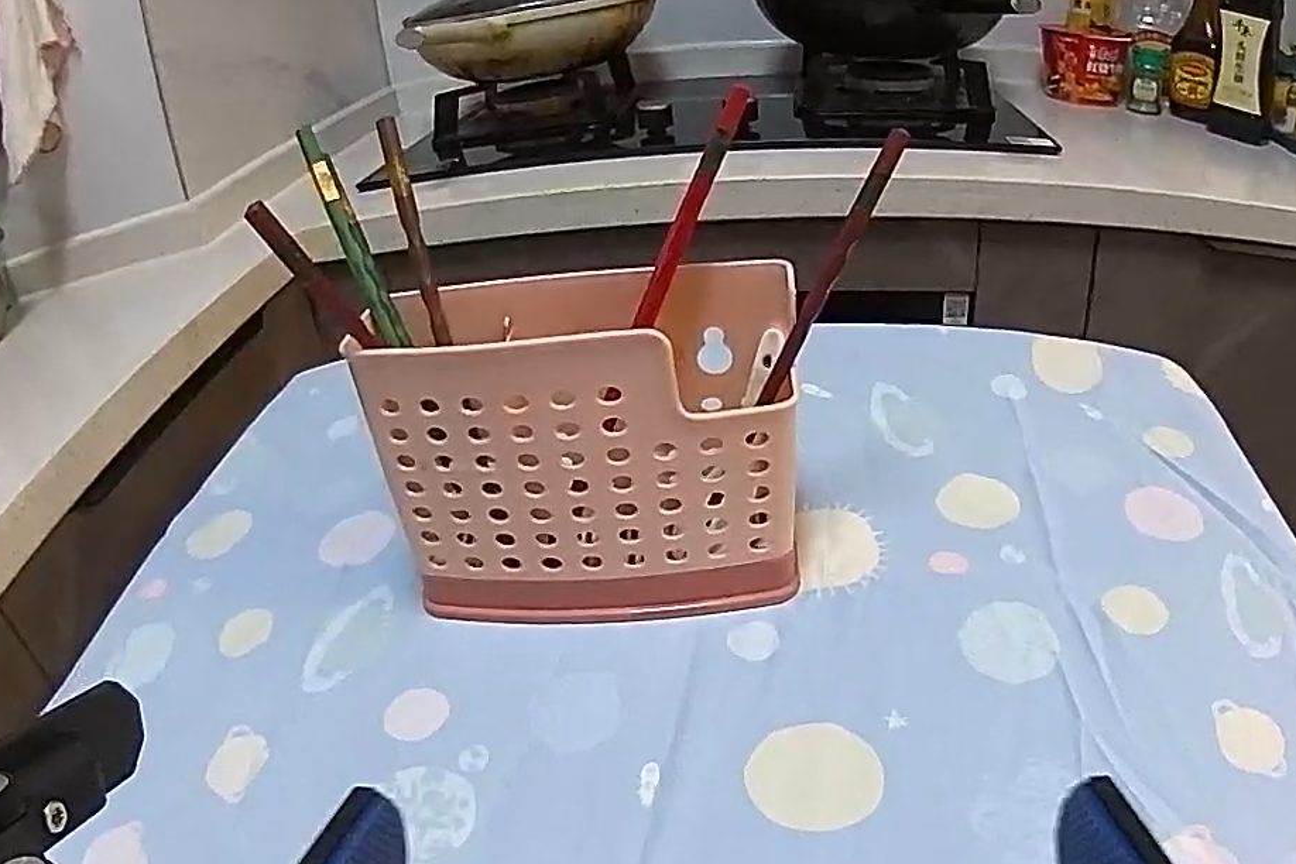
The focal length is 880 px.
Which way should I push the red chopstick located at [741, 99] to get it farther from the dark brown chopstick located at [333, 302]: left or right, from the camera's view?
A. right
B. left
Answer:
A. right
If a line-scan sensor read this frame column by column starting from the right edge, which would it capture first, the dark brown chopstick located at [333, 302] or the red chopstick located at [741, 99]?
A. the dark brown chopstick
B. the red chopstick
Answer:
B. the red chopstick
